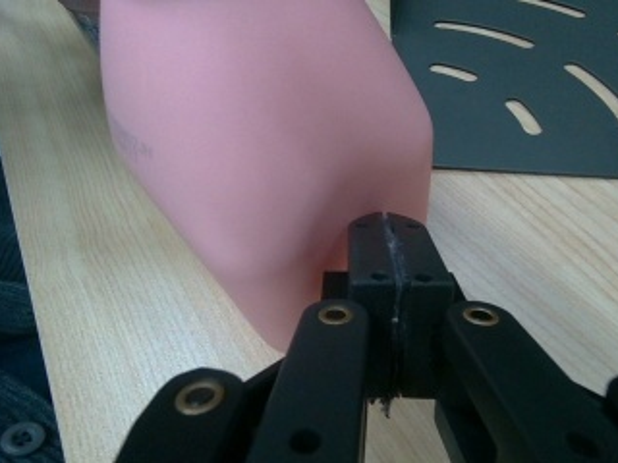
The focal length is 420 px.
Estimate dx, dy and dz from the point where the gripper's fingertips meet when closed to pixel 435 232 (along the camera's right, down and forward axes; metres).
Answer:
(0.031, -0.006, 0.047)

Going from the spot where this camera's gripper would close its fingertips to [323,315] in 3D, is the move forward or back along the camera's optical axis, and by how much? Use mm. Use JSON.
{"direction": "back", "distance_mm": 39}

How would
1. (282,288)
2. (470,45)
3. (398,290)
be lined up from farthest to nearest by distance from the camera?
(470,45) → (282,288) → (398,290)

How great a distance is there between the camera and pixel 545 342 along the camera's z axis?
5.03 inches

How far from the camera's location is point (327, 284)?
92mm

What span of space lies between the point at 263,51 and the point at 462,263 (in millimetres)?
102

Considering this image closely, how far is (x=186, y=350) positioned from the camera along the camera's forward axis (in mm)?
151

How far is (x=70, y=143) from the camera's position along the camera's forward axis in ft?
0.758

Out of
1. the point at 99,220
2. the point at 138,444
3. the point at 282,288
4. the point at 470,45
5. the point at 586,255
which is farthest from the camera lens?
the point at 470,45

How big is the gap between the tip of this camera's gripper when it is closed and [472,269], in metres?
0.055

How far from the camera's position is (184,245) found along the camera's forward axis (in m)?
0.177

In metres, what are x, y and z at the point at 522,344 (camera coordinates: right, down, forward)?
(0.033, 0.017, 0.062)

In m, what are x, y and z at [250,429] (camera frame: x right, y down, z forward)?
(-0.008, 0.029, 0.061)

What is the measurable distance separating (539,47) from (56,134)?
0.860 ft

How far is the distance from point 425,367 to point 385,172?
0.154ft

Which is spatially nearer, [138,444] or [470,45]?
[138,444]

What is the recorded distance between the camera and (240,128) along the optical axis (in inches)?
3.47

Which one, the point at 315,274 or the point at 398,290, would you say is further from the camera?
the point at 315,274

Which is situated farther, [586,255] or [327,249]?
[586,255]

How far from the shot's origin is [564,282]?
0.137 meters

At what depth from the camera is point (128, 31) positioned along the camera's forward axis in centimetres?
9.1

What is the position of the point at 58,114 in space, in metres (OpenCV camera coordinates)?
(-0.141, -0.067, 0.249)

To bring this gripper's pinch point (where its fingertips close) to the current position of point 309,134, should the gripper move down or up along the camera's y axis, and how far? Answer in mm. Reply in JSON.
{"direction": "up", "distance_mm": 27}

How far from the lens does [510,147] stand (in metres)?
0.173

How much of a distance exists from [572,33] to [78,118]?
273 mm

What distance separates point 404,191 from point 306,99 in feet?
0.128

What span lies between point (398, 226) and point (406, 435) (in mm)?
61
